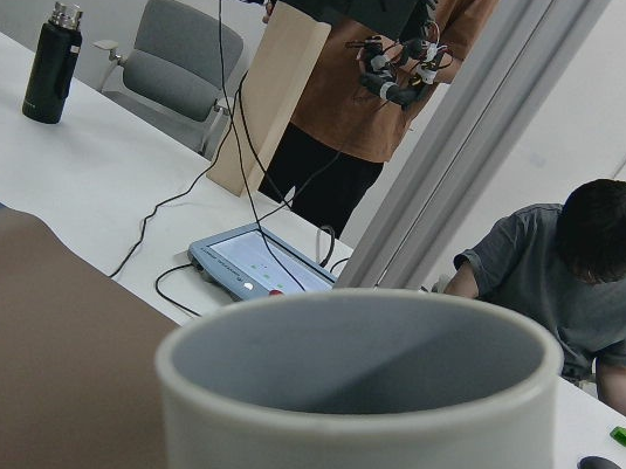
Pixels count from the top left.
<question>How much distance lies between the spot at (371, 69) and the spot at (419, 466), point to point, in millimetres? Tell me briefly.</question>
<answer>Straight-line distance, the spot at (371, 69) to the spot at (419, 466): 1355 millimetres.</answer>
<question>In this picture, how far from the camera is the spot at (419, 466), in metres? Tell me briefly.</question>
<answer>In camera coordinates, the spot at (419, 466) has a depth of 0.101 metres.</answer>
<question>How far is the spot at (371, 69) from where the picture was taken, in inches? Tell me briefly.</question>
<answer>The z-distance from the camera to the spot at (371, 69) is 53.9 inches.</answer>
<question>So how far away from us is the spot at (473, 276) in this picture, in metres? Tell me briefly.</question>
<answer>In this image, the depth of the spot at (473, 276) is roughly 1.460 metres.</answer>
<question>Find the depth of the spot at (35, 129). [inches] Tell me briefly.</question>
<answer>The spot at (35, 129) lies at roughly 40.0 inches from the camera.</answer>
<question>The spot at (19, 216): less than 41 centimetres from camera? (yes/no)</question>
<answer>no</answer>
